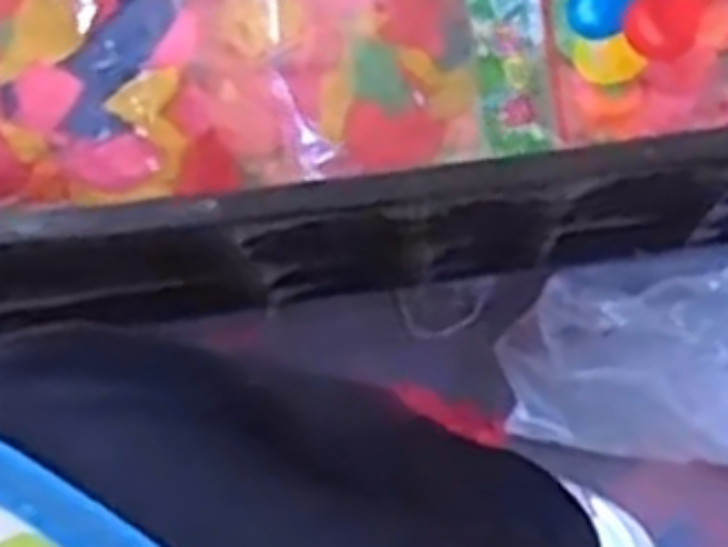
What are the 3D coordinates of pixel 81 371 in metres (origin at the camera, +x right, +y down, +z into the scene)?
(-0.066, 0.023, 0.377)

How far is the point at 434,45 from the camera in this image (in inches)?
26.85

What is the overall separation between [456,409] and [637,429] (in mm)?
93

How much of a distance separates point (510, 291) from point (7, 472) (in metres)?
0.495

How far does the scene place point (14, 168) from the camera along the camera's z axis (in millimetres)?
686

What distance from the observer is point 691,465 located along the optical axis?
2.358ft

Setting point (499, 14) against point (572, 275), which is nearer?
point (499, 14)

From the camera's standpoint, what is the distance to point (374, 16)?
676 millimetres

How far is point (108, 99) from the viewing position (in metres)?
0.681

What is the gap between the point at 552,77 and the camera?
0.668 metres

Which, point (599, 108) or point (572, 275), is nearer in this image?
point (599, 108)

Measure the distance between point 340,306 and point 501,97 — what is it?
15.3cm

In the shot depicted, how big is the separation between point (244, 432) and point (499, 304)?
381 millimetres

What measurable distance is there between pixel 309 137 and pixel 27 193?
0.127 m

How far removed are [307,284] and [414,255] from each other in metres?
0.052

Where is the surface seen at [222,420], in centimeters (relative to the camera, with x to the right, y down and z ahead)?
(-3.4, 3.6, 38.5)

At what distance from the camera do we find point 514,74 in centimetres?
66.3

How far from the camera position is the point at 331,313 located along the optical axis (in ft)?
2.499

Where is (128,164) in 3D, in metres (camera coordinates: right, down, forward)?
(-0.102, -0.048, 0.679)

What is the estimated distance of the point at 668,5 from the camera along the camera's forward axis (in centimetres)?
65.8
